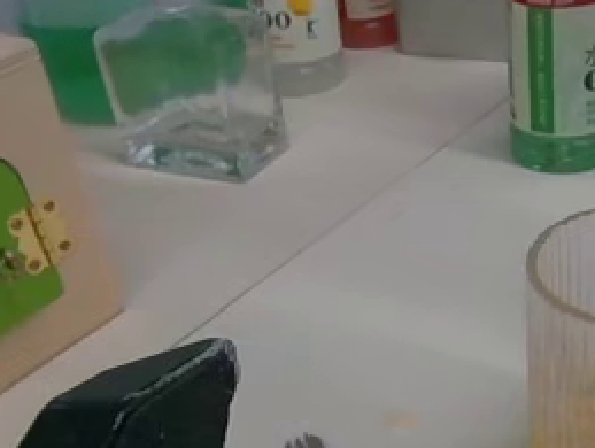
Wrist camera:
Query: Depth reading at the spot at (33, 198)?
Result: 38.6 centimetres
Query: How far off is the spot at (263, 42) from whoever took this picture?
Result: 52.6 centimetres
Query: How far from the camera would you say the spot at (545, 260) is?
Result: 26.8 centimetres
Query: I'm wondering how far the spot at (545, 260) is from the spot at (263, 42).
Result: 29.6 centimetres
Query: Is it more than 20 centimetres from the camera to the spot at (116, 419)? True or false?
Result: false
